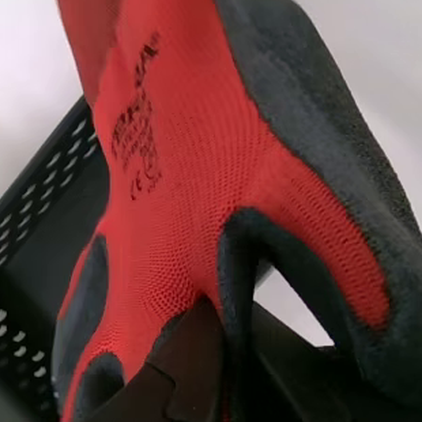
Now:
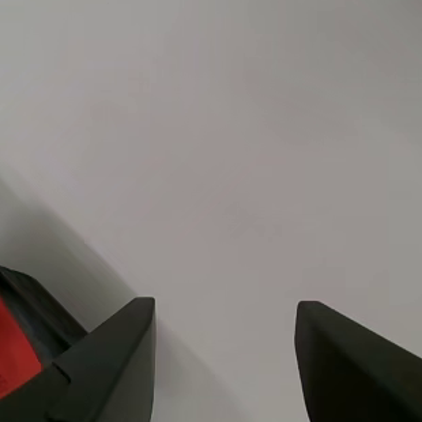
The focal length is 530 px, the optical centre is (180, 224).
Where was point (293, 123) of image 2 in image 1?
out of view
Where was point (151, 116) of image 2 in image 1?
out of view
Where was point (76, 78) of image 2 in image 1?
out of view
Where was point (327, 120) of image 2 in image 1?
out of view
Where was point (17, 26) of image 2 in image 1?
out of view
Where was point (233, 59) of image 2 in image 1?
out of view
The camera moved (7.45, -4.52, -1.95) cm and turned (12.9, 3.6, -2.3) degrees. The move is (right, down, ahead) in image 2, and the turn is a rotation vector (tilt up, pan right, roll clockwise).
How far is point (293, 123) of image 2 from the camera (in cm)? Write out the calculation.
Match in image 1: out of view, so can't triangulate
Depth by eye ~ 33.0 cm
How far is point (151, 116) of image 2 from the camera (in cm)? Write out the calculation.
Match in image 1: out of view, so can't triangulate
Depth by eye ~ 34.6 cm
